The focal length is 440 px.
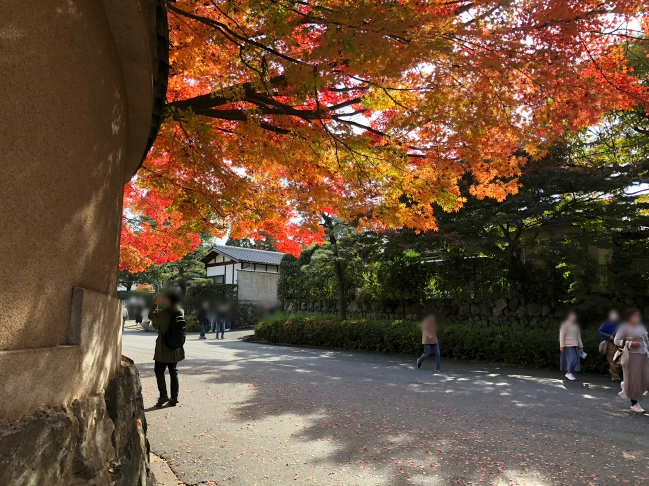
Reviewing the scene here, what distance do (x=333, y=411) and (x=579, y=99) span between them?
18.2 ft

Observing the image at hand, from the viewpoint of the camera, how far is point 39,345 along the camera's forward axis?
205cm

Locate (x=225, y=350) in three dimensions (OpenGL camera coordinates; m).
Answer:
(-3.50, -3.82, -15.70)

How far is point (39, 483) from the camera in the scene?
1.86 m

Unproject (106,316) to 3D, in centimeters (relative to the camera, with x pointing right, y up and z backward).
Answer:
(-143, -48, -292)

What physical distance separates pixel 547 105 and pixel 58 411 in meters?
6.63

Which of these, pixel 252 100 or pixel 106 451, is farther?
pixel 252 100

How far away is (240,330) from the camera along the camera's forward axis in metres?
27.9

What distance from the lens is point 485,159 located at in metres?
7.29

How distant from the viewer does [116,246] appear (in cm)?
343

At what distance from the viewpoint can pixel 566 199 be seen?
1276 cm

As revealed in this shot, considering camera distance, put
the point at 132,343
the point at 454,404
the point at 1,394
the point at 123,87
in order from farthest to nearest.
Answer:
the point at 132,343 → the point at 454,404 → the point at 123,87 → the point at 1,394

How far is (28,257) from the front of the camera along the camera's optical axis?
1935mm

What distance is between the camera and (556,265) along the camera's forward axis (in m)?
14.5

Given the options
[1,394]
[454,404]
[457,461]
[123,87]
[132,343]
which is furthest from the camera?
[132,343]

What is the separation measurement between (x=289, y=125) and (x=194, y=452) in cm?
436

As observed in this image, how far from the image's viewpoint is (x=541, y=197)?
1220 cm

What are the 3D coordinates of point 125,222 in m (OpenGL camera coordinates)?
(-6.03, 0.63, -13.44)

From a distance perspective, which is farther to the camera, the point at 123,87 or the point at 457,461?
the point at 457,461

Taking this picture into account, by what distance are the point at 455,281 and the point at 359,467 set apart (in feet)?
43.5

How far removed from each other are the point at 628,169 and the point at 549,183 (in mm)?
1871

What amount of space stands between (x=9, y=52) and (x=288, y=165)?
5.03 meters

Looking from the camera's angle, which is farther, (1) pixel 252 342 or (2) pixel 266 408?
(1) pixel 252 342
